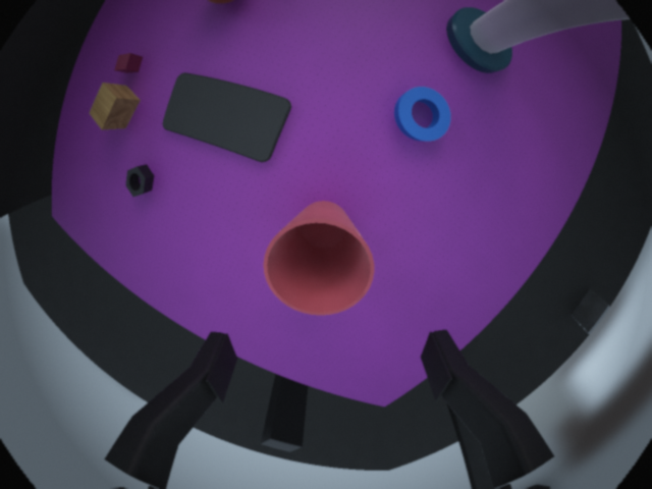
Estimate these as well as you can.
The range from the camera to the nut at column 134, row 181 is 24.4 cm.
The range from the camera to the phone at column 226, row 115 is 21.6 cm.
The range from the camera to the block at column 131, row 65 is 16.9 cm.
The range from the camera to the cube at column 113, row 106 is 16.8 cm.
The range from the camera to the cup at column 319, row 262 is 25.5 cm.
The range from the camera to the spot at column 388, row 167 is 24.4 cm.
